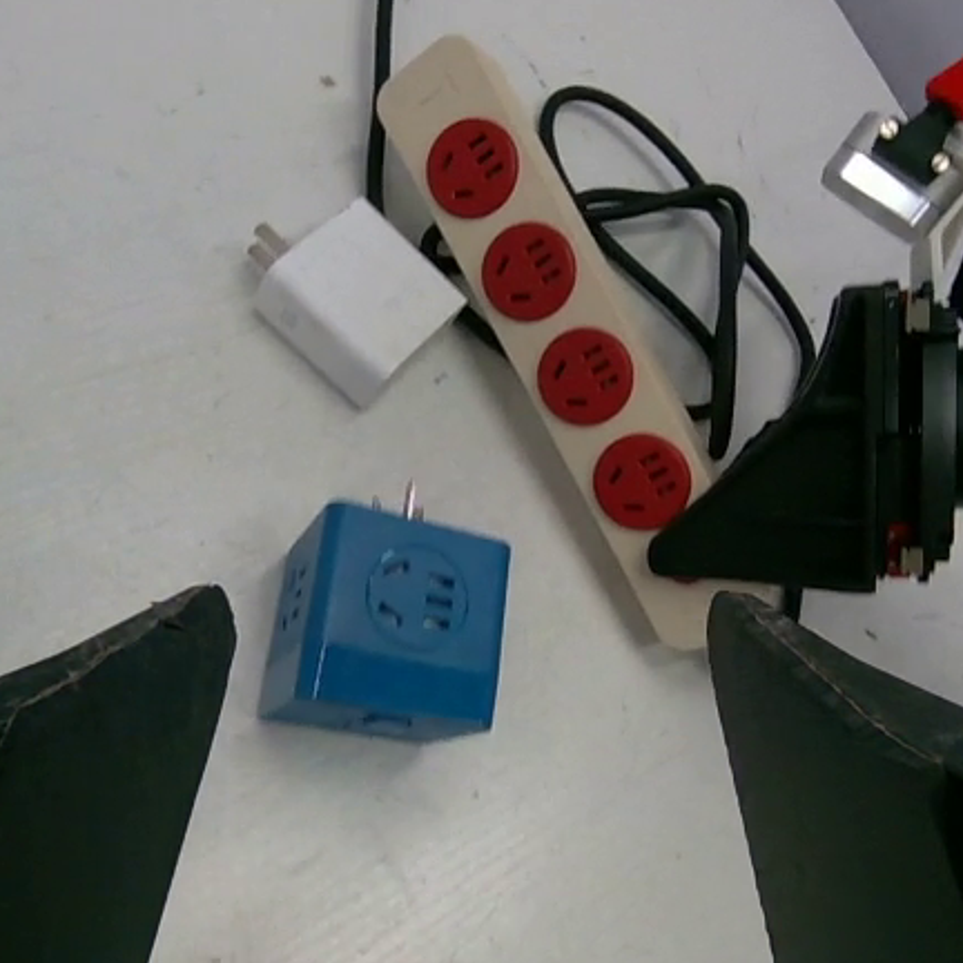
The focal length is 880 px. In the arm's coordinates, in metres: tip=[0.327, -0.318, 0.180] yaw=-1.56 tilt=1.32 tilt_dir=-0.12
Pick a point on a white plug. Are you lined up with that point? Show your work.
White plug: at (353, 297)
Where the gripper would land, going straight down: (303, 713)
Offset right in the image ≈ 0.006 m
Offset up in the image ≈ 0.148 m
Image right, in the arm's axes = (cos(yaw), sin(yaw)) = (cos(-1.56), sin(-1.56)) = (0.011, -1.000)
Image up, in the arm's axes = (-sin(yaw), cos(yaw)) = (1.000, 0.011)
Move = offset right · image right + offset up · image up = 0.006 · (0.011, -1.000) + 0.148 · (1.000, 0.011) = (0.148, -0.004) m
Goal = tip + move = (0.327, -0.318) + (0.148, -0.004) = (0.475, -0.322) m
Length of the move = √(0.148² + (-0.004)²) = 0.148 m
Lined up (within 0.02 m)? 0.148 ≥ 0.02, so no
